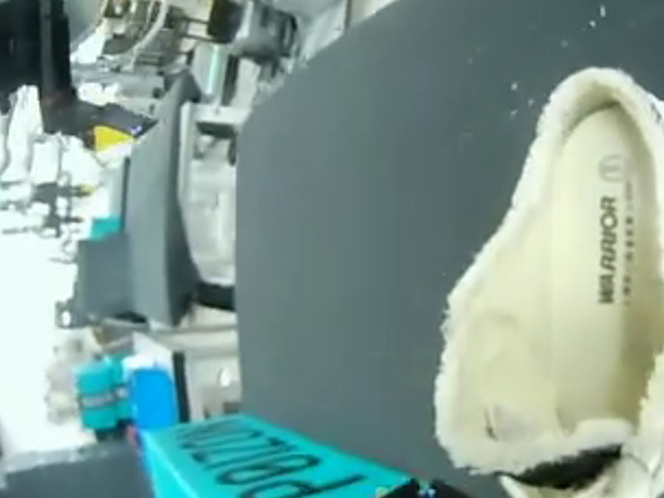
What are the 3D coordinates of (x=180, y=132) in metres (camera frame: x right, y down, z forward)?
(-0.429, -0.331, 1.217)

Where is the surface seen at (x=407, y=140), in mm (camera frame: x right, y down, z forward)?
(55, -84, 348)

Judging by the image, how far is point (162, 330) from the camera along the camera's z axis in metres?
1.439

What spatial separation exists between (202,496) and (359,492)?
12.6cm

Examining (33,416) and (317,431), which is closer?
(317,431)

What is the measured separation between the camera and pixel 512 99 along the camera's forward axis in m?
0.264

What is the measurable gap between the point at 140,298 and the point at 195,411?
56.0cm

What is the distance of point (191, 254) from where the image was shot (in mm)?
1224

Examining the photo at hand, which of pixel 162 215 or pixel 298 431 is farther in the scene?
pixel 162 215

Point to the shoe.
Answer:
[586, 335]

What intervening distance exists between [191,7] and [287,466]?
414.2cm

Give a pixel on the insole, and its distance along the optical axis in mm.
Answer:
(619,254), 174 mm

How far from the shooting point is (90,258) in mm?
1972

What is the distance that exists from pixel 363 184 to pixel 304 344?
18.2cm

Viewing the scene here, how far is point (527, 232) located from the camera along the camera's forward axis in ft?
0.602

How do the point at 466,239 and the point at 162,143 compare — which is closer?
the point at 466,239

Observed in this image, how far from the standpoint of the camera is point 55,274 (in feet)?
14.193

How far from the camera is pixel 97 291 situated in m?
1.952

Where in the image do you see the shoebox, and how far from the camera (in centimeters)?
[261,485], 33.4 centimeters

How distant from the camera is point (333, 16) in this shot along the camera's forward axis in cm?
184.1
